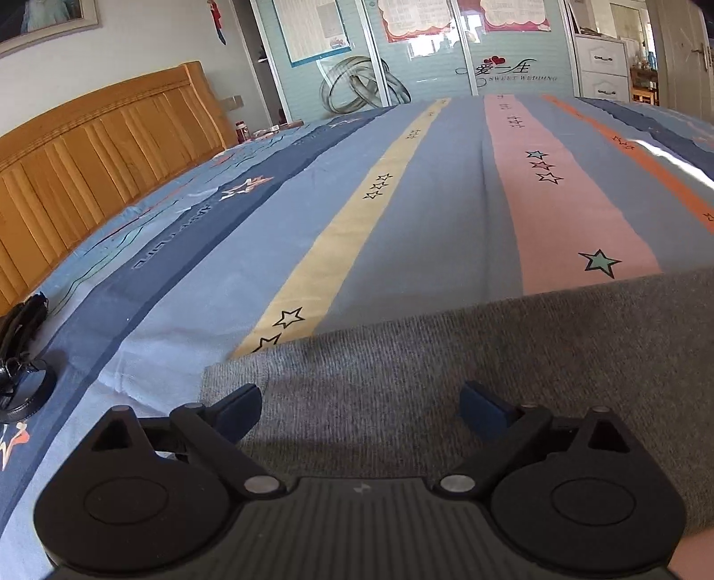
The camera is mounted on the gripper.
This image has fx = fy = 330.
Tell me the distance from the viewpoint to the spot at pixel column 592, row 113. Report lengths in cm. 61.7 centimetres.
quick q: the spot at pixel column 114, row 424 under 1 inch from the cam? No.
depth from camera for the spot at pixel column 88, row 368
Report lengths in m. 0.267 metres.
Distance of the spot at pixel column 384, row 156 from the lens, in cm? 54.0 centimetres.
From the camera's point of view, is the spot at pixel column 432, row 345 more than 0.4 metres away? No.
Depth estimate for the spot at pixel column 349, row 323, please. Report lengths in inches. 8.8 inches.
